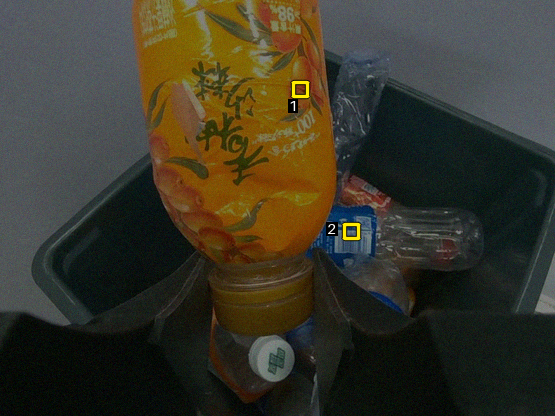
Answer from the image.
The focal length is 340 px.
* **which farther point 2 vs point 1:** point 2
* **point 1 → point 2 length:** 21.9 centimeters
